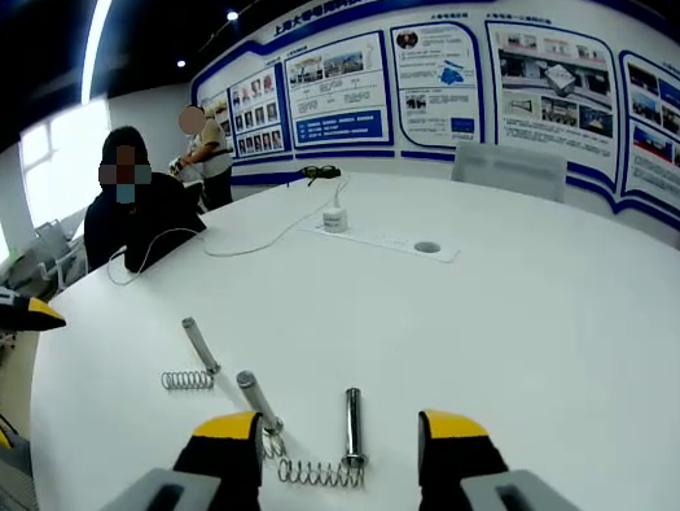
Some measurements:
Pick the nearer of the spot at (259,190) and the table seen at (233,289).
Answer: table seen at (233,289)
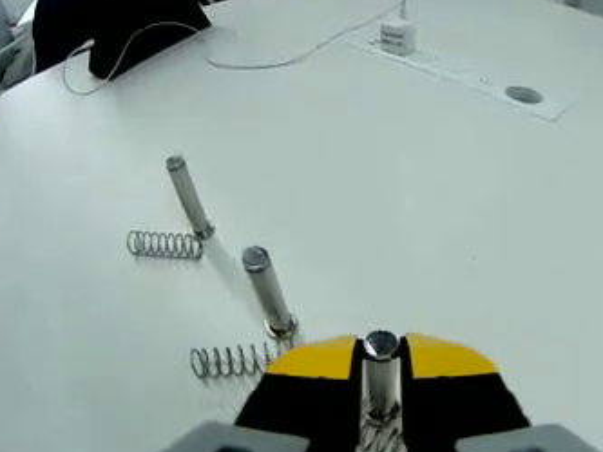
Pick the nearer of the spot at (290,375) and the spot at (498,152).
Answer: spot at (290,375)
